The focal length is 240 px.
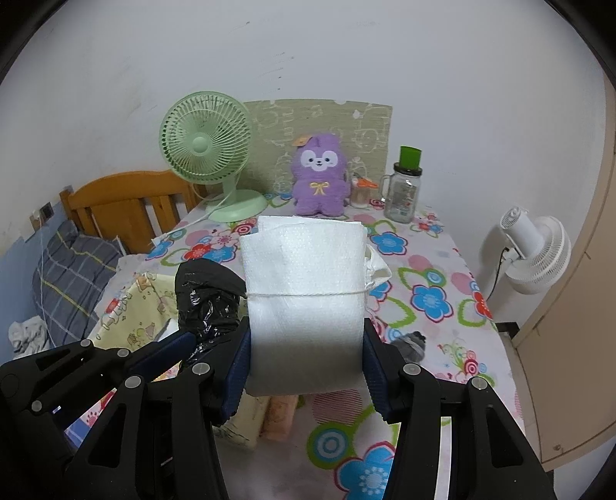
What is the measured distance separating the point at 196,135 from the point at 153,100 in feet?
1.298

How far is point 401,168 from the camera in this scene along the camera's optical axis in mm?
483

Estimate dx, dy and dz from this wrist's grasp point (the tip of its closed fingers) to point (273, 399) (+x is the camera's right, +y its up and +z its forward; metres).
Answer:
(-0.036, -0.111, 0.097)

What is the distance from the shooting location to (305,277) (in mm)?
102

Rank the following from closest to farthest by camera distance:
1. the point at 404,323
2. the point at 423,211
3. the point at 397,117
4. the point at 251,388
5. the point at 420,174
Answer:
1. the point at 251,388
2. the point at 404,323
3. the point at 420,174
4. the point at 397,117
5. the point at 423,211

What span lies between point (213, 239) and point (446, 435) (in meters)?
0.552

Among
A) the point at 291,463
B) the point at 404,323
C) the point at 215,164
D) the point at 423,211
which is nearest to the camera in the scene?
the point at 291,463

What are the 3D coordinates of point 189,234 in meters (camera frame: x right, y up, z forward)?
(-0.282, 0.069, 0.520)

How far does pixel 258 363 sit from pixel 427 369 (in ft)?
0.850

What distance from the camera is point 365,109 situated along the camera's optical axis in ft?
1.685

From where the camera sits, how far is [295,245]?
103 mm

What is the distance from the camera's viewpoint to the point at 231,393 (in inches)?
2.78

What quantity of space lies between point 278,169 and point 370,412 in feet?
2.082

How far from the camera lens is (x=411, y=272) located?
0.411 meters

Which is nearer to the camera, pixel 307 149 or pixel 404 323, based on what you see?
pixel 404 323

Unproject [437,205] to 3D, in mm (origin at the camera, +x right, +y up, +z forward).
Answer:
(414, 182, 651)

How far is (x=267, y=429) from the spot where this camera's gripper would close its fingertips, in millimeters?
160

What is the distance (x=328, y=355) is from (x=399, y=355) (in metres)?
0.032

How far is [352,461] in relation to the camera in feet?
0.590

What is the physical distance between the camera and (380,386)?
2.89 inches

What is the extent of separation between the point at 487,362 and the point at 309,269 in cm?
33.9

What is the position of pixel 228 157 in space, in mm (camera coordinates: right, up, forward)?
(-159, 217, 435)

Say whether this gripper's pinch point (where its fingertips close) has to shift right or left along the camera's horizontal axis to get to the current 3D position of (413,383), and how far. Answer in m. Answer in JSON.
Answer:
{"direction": "right", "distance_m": 0.035}

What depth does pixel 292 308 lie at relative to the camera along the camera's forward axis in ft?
0.334

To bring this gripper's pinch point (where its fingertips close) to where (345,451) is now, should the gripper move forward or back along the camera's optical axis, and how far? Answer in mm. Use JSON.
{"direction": "forward", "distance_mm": 61}

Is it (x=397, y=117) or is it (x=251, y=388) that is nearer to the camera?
(x=251, y=388)
